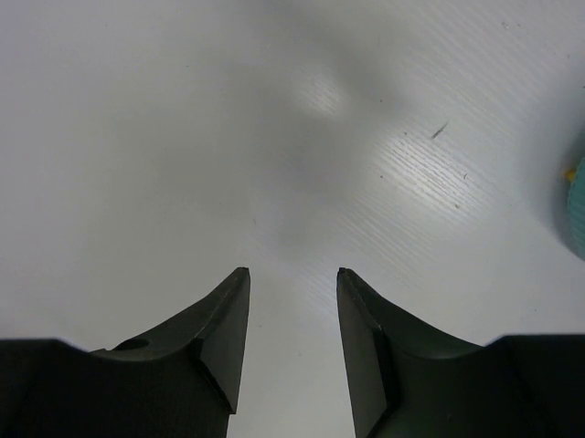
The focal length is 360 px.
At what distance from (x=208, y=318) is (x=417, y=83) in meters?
0.218

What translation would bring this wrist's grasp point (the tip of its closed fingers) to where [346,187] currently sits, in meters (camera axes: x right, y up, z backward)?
(0.039, 0.049, -0.124)

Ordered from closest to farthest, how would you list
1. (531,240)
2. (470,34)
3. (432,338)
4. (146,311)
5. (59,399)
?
(59,399)
(432,338)
(470,34)
(531,240)
(146,311)

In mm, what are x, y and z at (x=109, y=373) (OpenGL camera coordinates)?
(-23, -18, -43)

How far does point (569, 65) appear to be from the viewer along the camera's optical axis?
0.741 feet

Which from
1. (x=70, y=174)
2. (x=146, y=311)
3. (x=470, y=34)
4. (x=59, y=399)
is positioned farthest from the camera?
(x=146, y=311)

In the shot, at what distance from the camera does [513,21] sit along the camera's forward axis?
0.729 ft

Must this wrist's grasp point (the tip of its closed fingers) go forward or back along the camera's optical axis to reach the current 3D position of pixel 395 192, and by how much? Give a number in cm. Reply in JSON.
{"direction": "forward", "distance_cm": 12.0}

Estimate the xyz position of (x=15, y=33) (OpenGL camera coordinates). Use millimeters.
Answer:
(-212, 143, -267)

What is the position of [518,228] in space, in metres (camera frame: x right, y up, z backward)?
(0.164, -0.004, -0.266)

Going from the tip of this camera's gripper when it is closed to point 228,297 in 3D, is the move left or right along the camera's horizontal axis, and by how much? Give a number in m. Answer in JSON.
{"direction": "left", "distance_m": 0.018}

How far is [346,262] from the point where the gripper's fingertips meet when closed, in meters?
0.152

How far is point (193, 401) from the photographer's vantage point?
0.067 m

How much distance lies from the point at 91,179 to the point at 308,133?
0.615ft

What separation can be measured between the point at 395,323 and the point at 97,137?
0.289 metres

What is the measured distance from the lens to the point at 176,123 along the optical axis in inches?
10.79

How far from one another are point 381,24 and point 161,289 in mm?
281

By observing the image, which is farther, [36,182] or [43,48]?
[36,182]

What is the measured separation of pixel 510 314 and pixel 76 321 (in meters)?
0.404

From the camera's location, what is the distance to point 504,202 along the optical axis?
0.261m

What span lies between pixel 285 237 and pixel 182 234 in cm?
8.9

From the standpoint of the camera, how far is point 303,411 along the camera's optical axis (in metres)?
0.358

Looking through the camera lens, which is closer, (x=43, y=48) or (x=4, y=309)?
(x=43, y=48)

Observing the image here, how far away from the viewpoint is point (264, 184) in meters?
0.281

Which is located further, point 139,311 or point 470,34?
point 139,311

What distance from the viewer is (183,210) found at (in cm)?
29.9

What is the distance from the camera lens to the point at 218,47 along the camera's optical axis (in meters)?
0.251
